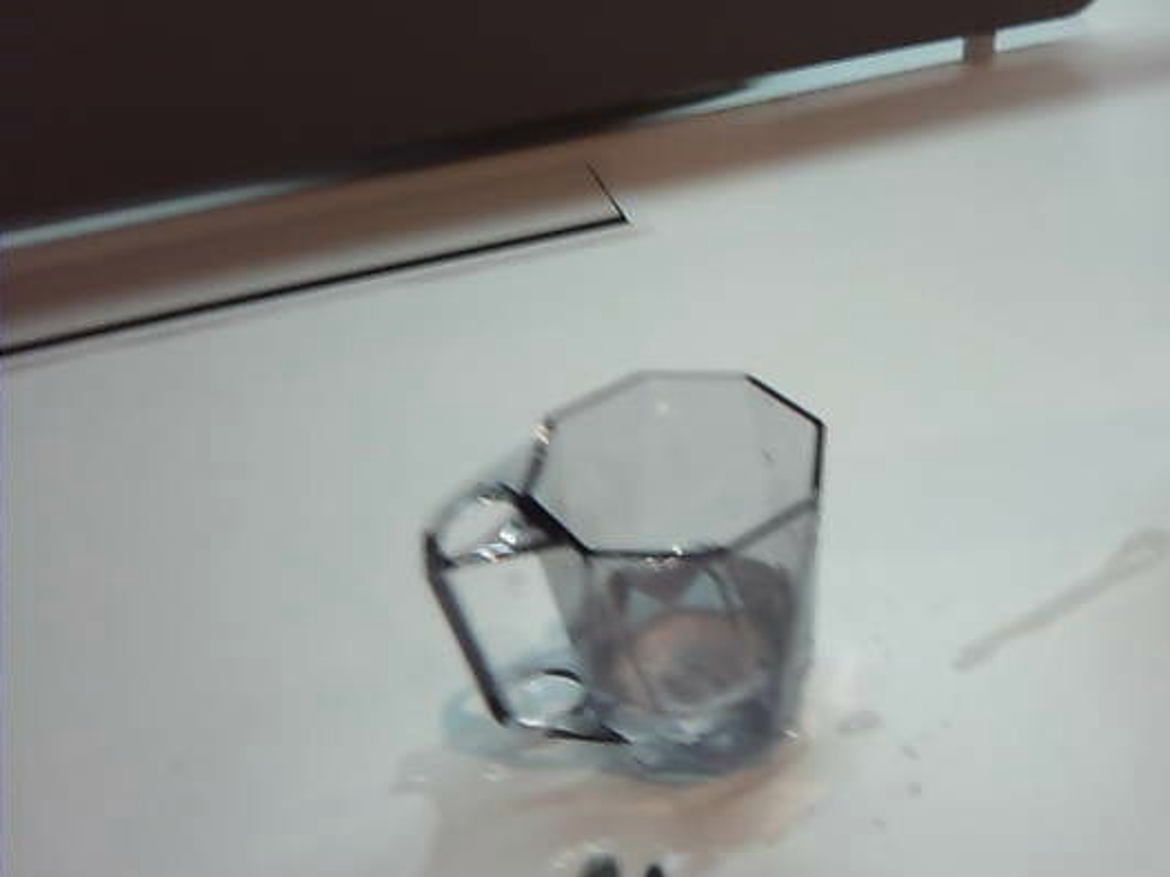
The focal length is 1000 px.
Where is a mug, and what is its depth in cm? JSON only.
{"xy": [660, 502], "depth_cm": 31.3}
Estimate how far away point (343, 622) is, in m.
0.364
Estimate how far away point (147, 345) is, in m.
0.520
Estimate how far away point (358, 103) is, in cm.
62.4
